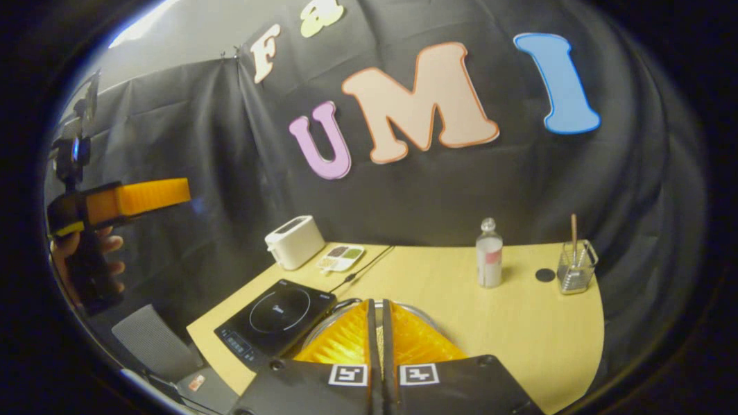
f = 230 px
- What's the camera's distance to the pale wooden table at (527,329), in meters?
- 0.294 meters
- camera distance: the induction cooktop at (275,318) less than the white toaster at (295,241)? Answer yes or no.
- yes
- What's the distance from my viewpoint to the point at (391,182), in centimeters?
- 67.9 centimeters
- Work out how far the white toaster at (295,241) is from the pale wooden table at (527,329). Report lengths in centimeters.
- 80.5 centimeters
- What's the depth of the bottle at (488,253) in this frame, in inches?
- 16.7 inches
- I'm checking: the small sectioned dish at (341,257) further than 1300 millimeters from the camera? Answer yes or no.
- no
